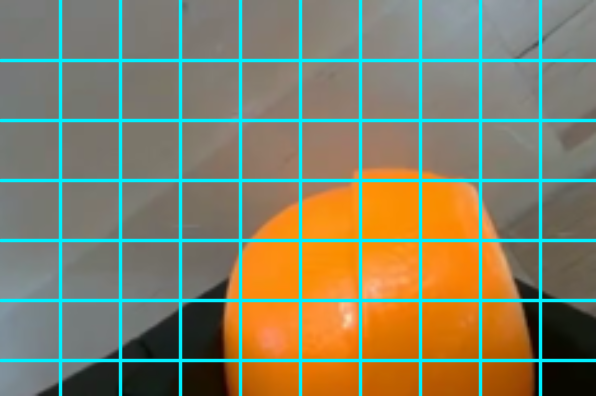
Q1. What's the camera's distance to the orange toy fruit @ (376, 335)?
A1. 6.9 cm

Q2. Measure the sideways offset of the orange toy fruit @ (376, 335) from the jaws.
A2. 0.4 cm left

